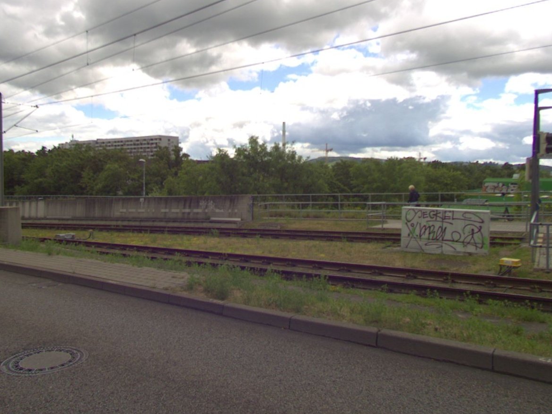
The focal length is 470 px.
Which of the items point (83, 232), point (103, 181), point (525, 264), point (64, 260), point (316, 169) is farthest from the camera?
point (103, 181)

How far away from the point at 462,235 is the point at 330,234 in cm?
613

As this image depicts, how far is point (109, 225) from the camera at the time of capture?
27125 mm

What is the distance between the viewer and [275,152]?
3295cm

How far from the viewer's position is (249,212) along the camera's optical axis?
23.3 meters

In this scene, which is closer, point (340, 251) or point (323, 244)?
point (340, 251)

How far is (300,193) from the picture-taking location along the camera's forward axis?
1408 inches

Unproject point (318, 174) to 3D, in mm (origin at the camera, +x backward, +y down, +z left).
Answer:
(-35290, -2346, -3001)

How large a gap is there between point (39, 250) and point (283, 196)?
2056 cm

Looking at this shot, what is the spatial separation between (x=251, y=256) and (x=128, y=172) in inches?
2675

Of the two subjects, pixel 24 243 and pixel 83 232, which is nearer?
pixel 24 243

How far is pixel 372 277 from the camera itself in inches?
424

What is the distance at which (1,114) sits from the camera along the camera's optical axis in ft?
82.0

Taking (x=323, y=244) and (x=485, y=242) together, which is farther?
(x=323, y=244)

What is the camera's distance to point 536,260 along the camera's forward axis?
11209mm

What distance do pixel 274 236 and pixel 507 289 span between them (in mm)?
10119

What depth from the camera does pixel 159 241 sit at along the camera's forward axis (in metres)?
18.0

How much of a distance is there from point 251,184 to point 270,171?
85.6 inches

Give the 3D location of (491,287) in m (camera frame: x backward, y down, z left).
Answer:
(-9.56, 1.47, -4.04)

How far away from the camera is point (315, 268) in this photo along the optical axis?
11.7 m

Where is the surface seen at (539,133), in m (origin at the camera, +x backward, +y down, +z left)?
(-13.34, -1.90, -6.90)

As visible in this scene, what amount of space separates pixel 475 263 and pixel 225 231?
11.7 m

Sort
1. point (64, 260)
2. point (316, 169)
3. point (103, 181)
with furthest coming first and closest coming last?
1. point (103, 181)
2. point (316, 169)
3. point (64, 260)
